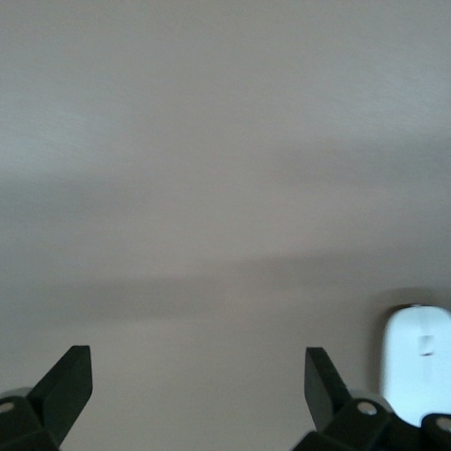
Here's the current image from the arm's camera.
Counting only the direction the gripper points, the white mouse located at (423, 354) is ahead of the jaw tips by 0.11 meters.
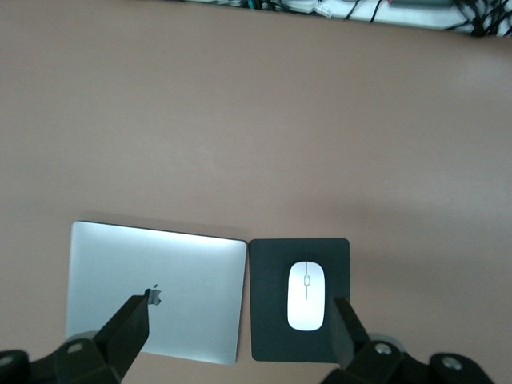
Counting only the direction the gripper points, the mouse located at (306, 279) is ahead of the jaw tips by 0.32 meters.
